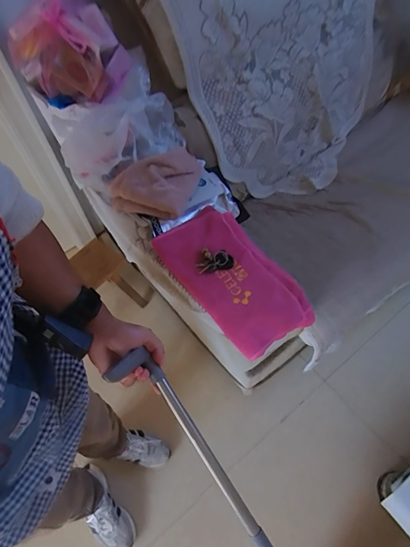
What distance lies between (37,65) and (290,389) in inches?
44.37

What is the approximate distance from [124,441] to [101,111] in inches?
34.67

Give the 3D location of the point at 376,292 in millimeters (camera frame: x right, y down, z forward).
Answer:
(465, 53, 950)

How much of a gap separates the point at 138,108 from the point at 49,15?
0.222m

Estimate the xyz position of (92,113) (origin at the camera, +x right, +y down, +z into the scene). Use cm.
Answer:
(-24.8, -34.8, 78.3)

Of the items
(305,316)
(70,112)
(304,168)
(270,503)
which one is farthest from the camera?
(304,168)

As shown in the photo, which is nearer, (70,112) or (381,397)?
(70,112)

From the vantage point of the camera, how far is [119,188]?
777 millimetres

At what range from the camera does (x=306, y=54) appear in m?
0.946

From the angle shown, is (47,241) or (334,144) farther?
(334,144)

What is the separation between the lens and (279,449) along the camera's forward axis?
1.073 metres

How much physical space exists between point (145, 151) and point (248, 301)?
0.398 meters

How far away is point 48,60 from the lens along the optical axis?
72.0cm

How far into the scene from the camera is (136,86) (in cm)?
79.8

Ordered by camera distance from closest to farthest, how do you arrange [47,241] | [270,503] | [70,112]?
[47,241]
[70,112]
[270,503]

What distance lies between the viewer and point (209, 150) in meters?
0.914

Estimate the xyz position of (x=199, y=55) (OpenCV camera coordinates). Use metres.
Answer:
(-0.012, -0.493, 0.823)

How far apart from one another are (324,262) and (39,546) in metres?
1.123

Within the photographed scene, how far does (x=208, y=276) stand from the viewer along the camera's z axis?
754mm

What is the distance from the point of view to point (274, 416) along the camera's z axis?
3.690ft

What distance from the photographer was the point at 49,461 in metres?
0.516

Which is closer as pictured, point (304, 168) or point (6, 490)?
point (6, 490)

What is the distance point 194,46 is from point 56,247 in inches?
24.20
